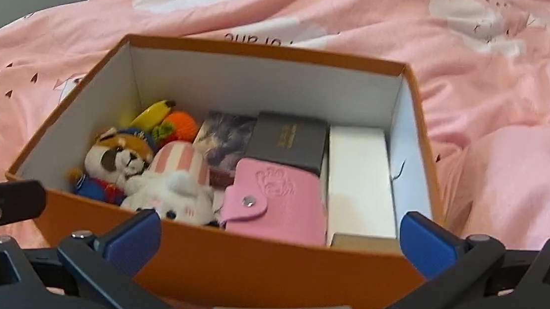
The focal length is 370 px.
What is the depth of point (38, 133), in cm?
24.1
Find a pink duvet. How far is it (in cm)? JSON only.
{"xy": [477, 37], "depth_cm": 57.7}
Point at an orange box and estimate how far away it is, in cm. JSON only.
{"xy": [206, 266], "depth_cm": 22.1}
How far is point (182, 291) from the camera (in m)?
0.250
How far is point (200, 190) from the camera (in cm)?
27.3
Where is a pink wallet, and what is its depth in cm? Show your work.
Position in the image: (273, 201)
Edge pixels: (225, 192), (324, 211)
Apparent size = sqrt((324 - 225)^2 + (211 - 192)^2) = 101 px
Actual size ≈ 7.8 cm
Depth = focal length * actual size / apparent size = 370 * 7.8 / 101 = 28.6 cm
